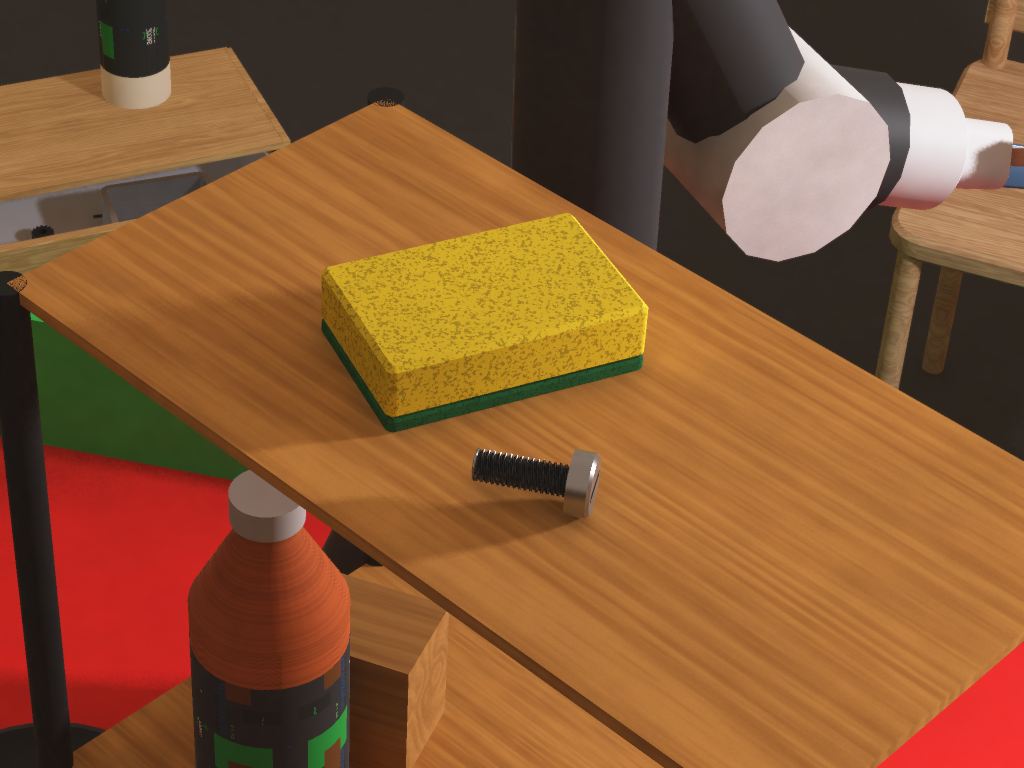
the sponge at (481, 321) length (mm) ... 108
nearer the camera, the bottle at (269, 641) or the bolt ... bolt
line length the sponge at (481, 321) to the bolt at (544, 477) (mm) ... 71
depth to the sponge at (481, 321) (mm) ... 849
